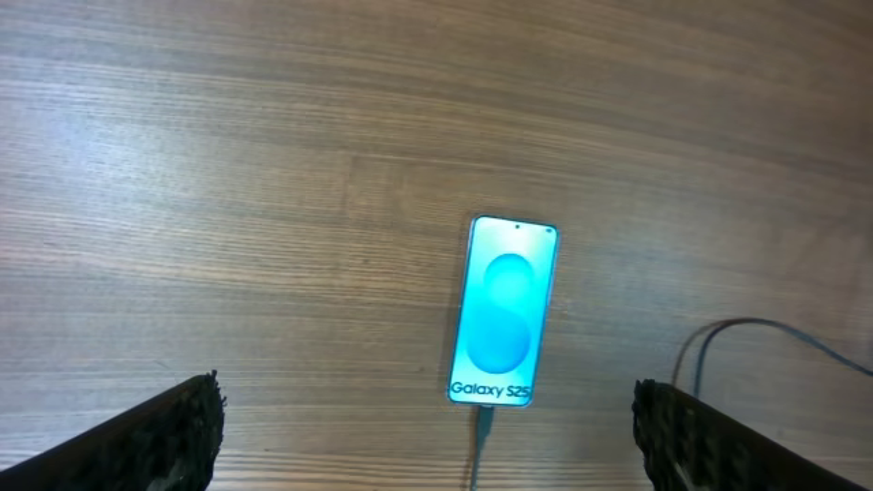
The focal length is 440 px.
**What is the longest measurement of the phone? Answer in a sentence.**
It comes to about 143 millimeters.

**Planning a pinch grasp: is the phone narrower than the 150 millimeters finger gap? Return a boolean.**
true

